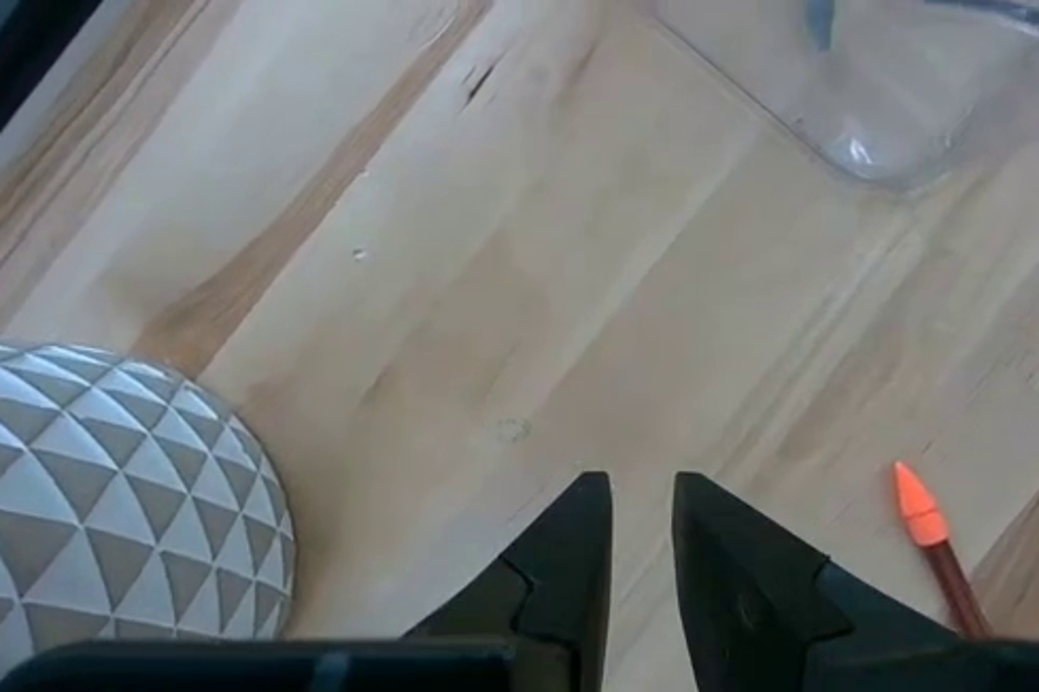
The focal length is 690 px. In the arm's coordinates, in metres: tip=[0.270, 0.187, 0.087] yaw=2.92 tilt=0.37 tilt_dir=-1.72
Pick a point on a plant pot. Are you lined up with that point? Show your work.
Plant pot: at (77, 499)
Going straight down, the gripper lands at: (633, 458)
Error right in the picture ≈ -0.105 m
Error up in the picture ≈ -0.001 m
Picture right, in the arm's axes = (cos(yaw), sin(yaw)) = (cos(2.92), sin(2.92)) = (-0.976, 0.220)
Picture up, in the arm's axes = (-sin(yaw), cos(yaw)) = (-0.220, -0.976)
Move = error right * picture right + error up * picture up = -0.105 * (-0.976, 0.220) + (-0.001) * (-0.220, -0.976) = (0.103, -0.022) m
Goal = tip + move = (0.270, 0.187) + (0.103, -0.022) = (0.373, 0.165) m
Length of the move = sqrt(0.103^2 + (-0.022)^2) = 0.105 m
Lined up (within 0.02 m)? 0.105 >= 0.02, so no
